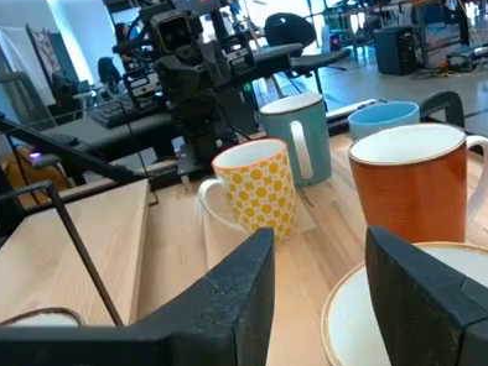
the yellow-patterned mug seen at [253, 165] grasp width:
104mm
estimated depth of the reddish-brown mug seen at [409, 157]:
308mm
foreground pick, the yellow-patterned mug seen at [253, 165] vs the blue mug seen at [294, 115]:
The yellow-patterned mug
